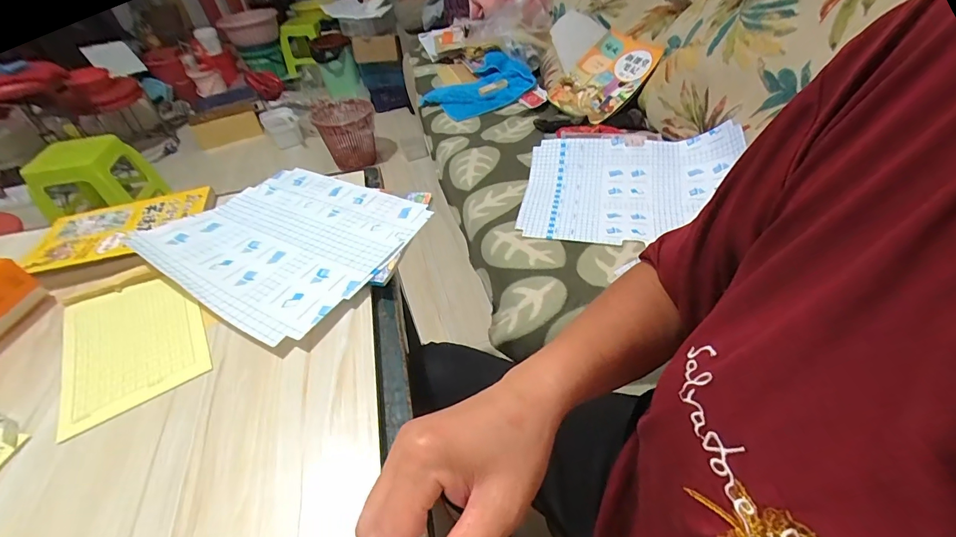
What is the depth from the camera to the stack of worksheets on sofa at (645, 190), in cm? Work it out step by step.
Opposite edges: (529, 173), (744, 151)
Actual span across the view ≈ 42.0 cm
Apparent span = sqrt((744 - 529)^2 + (173 - 151)^2) = 216 px
Focal length ≈ 400 px
Distance = focal length * actual span / apparent span = 400 * 42.0 / 216 = 77.8 cm
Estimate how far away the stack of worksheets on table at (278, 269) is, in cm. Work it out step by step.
Opposite edges: (127, 242), (431, 211)
Actual span across the view ≈ 39.9 cm
Apparent span = sqrt((431 - 127)^2 + (242 - 211)^2) = 306 px
Distance = focal length * actual span / apparent span = 400 * 39.9 / 306 = 52.2 cm
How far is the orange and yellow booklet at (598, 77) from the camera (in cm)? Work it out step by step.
Opposite edges: (569, 114), (645, 42)
Actual span across the view ≈ 27.8 cm
Apparent span = sqrt((645 - 569)^2 + (114 - 42)^2) = 105 px
Distance = focal length * actual span / apparent span = 400 * 27.8 / 105 = 105.9 cm
